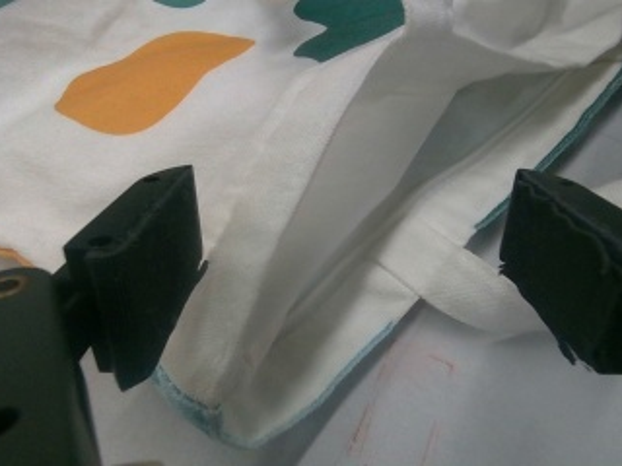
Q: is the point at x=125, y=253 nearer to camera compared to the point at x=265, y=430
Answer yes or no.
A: Yes.
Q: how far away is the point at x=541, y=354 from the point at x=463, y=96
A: 12.2 centimetres.
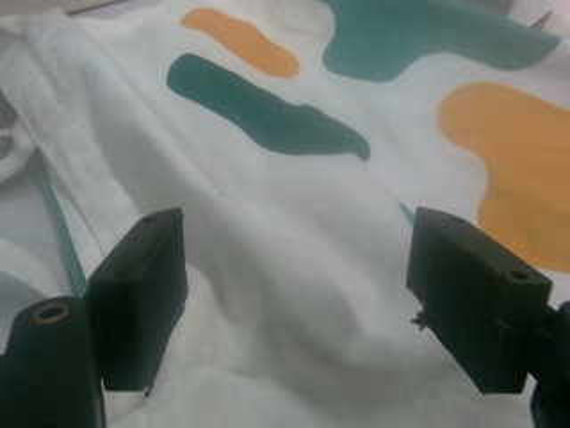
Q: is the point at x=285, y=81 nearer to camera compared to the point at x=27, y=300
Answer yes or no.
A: No.
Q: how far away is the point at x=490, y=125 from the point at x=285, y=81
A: 12.8 centimetres.
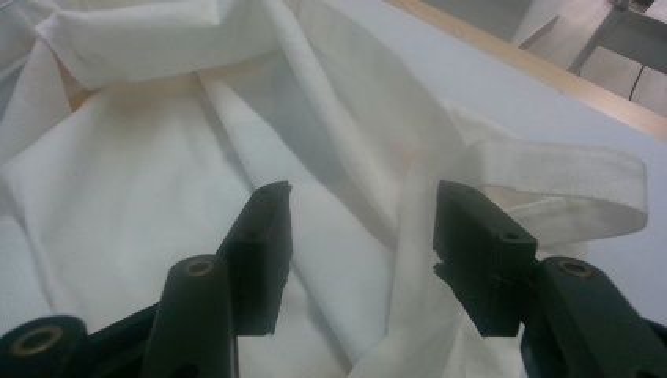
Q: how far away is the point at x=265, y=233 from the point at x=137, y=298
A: 13.2 centimetres.
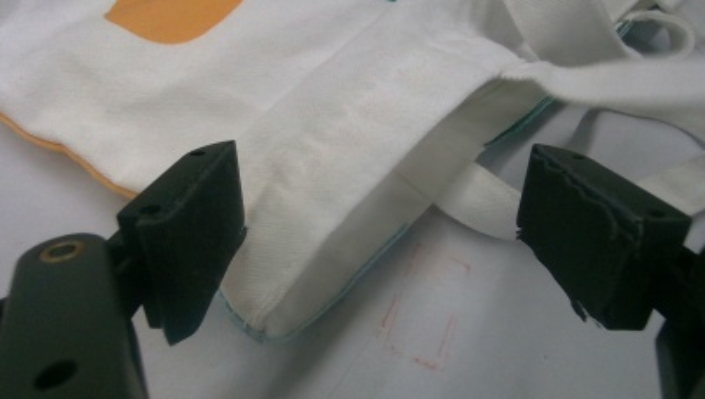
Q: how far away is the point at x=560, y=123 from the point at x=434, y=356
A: 13.9 centimetres.
